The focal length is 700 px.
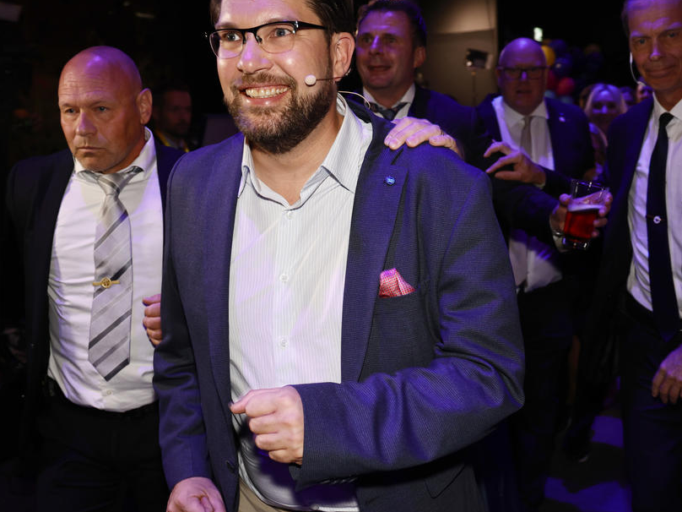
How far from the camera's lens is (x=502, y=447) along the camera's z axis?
6.73ft

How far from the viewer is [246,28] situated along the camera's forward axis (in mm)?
1462

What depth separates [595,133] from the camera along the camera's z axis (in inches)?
195

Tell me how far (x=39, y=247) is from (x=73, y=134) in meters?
0.40

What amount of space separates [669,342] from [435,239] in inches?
58.5

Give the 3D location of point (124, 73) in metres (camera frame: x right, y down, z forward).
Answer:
(-0.77, -0.65, 2.52)

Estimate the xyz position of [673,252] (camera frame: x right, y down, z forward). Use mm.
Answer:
(1173, -13, 2426)

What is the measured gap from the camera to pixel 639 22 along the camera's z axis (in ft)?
8.45

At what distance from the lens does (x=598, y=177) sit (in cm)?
294

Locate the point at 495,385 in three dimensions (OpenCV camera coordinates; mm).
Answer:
(279, 233, 1249)

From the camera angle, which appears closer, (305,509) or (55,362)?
(305,509)

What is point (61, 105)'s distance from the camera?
249cm

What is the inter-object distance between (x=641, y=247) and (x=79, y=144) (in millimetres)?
2023

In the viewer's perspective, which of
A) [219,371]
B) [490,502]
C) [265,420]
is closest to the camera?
[265,420]

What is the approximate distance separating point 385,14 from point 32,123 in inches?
132

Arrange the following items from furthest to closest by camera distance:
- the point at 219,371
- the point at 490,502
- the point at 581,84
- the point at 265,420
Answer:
the point at 581,84 > the point at 490,502 > the point at 219,371 > the point at 265,420

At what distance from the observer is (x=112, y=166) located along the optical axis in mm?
2439

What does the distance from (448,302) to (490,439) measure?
0.88 metres

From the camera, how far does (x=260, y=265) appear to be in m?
1.50

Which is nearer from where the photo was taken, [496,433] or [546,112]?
[496,433]

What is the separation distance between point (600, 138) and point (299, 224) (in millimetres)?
4035

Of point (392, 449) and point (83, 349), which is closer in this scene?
point (392, 449)

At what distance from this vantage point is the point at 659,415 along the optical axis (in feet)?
7.96
